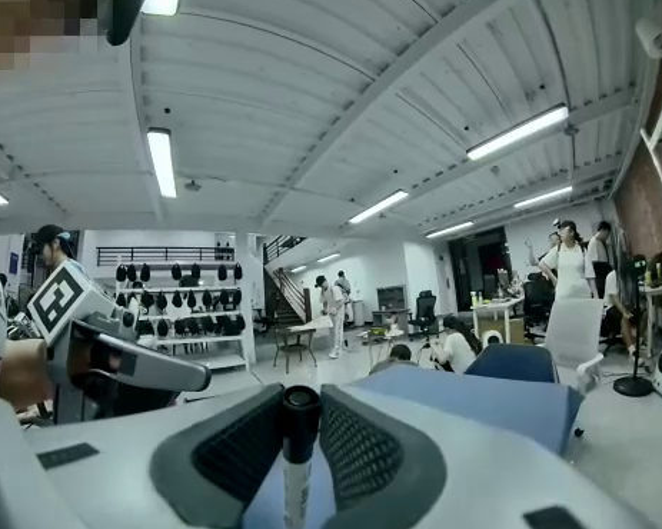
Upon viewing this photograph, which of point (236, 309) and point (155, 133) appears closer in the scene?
point (155, 133)

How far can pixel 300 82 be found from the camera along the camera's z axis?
1498 mm

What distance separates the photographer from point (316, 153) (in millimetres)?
2331

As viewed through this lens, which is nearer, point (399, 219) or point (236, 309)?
point (236, 309)

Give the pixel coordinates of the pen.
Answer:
[293, 473]

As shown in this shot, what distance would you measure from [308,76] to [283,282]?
3652 millimetres

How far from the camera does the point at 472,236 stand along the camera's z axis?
4866 mm

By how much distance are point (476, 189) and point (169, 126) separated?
4859mm

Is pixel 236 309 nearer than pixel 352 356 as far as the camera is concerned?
Yes

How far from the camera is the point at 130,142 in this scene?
151.4cm

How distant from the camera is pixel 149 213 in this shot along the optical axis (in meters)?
2.915

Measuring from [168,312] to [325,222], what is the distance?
3389mm

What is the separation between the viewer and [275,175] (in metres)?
2.780

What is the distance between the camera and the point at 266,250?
15.522ft

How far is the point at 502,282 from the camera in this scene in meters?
3.568

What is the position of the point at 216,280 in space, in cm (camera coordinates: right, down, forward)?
(-181.5, 25.6, 312.5)

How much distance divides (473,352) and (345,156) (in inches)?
99.87

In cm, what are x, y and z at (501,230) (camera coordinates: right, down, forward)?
(401.5, -81.0, 444.3)
